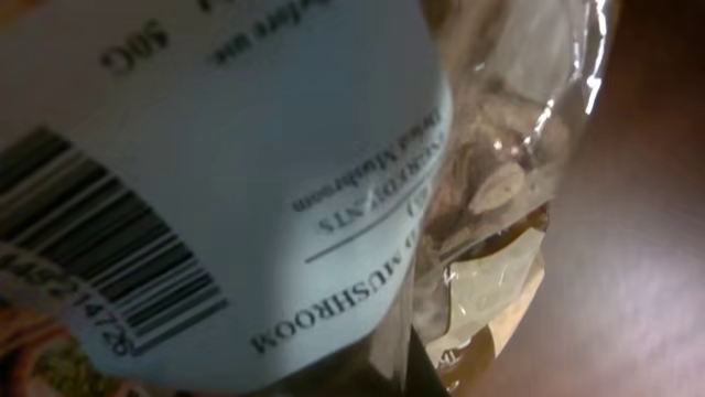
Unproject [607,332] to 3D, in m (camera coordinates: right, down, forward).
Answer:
(0.216, 0.113, 0.296)

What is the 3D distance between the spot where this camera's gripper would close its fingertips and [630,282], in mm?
302

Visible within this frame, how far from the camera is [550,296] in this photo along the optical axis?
0.299 meters

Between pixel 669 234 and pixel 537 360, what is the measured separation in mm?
146

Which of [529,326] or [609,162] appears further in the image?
[529,326]

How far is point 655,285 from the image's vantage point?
0.286 m

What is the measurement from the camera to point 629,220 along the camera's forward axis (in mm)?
281

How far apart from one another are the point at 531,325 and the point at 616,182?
13.6 cm

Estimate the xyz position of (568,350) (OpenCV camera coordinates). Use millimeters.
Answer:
(188, 131, 304)

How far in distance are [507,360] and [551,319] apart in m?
0.052

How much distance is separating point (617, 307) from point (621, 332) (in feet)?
0.074

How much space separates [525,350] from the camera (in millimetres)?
308

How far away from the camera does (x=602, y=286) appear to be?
11.50 inches

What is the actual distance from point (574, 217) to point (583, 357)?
4.83 inches

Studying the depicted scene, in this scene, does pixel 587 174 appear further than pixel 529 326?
No

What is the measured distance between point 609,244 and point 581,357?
10.1cm

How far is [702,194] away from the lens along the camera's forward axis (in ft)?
0.898

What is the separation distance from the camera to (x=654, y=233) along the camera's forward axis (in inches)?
11.04

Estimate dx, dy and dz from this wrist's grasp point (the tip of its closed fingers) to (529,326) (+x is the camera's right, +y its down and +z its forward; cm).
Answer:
(15.5, 7.6, 21.0)

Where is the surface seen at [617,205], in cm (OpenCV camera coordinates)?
(21.3, 0.6, 28.1)

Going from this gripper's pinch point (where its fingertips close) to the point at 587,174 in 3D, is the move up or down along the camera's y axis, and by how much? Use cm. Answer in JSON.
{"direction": "up", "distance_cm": 5.3}

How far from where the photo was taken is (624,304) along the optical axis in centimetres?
29.1

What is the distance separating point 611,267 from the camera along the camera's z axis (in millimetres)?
289
